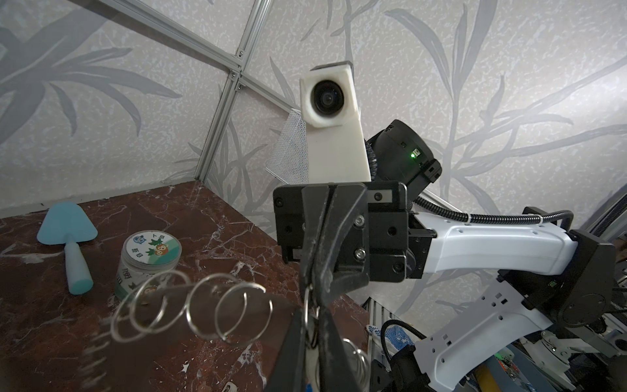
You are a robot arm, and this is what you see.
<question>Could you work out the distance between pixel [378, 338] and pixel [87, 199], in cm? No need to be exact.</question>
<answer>78 cm</answer>
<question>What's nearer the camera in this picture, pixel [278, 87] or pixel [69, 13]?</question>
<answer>Pixel [69, 13]</answer>
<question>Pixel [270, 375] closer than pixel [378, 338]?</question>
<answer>Yes</answer>
